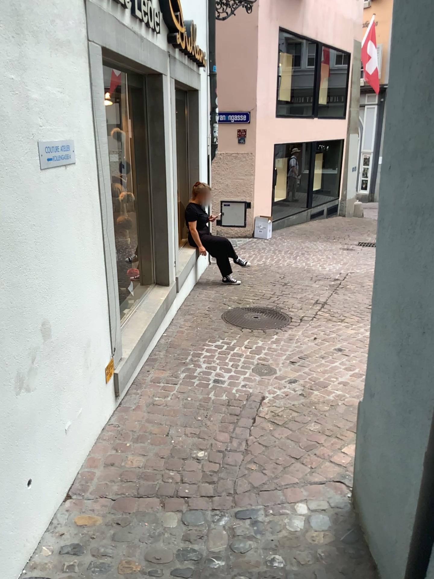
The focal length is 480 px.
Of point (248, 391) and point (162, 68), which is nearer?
point (248, 391)

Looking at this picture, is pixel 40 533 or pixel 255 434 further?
pixel 255 434

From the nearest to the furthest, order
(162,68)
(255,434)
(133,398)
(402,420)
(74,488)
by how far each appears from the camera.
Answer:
(402,420), (74,488), (255,434), (133,398), (162,68)

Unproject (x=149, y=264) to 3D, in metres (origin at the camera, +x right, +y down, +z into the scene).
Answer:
(-0.64, -0.18, 4.63)

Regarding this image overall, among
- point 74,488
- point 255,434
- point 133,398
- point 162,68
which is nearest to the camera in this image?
point 74,488

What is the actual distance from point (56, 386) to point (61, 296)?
0.41 metres

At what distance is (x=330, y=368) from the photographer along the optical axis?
3.72 meters

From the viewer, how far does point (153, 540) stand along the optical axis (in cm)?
207

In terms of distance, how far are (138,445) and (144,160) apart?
257 cm

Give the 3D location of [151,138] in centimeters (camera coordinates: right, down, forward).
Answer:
(-58, -129, 428)

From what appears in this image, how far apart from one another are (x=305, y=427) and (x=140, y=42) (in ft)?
9.26

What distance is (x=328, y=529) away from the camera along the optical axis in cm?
212

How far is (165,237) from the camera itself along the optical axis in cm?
464

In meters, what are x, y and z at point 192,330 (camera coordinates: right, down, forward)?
(-0.23, 0.45, 4.61)

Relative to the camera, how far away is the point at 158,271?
4680 millimetres

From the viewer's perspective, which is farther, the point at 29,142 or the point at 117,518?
the point at 117,518

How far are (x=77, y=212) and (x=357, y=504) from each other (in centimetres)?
191

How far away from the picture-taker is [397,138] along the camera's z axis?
158 centimetres

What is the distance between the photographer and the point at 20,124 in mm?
1760

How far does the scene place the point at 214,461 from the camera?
2.63 meters

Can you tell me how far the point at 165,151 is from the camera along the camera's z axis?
438 cm

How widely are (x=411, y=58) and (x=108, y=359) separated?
7.61ft

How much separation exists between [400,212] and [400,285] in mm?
246
